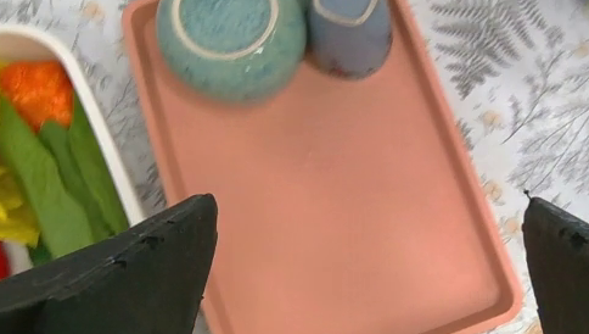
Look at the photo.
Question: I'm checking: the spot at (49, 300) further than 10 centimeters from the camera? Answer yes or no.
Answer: No.

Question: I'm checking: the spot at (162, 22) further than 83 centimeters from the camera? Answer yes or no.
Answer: No.

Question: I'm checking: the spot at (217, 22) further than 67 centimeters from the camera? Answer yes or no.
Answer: No.

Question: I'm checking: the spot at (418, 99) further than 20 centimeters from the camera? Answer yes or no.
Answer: Yes.

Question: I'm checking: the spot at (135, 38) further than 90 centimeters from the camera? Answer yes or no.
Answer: No.

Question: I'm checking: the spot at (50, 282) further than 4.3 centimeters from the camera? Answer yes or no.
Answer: Yes.

